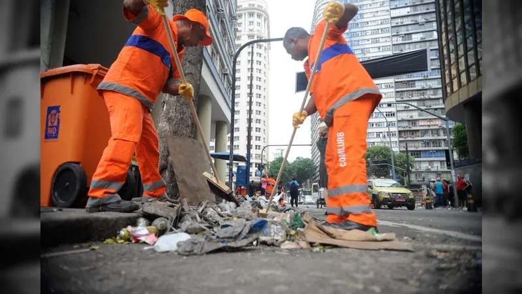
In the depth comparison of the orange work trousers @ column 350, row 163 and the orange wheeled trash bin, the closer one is the orange work trousers.
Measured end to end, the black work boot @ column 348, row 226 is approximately 0.34 metres.
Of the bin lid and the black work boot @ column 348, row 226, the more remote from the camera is the bin lid.
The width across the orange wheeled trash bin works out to 0.49 metres.
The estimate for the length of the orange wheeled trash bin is 1.03 metres.
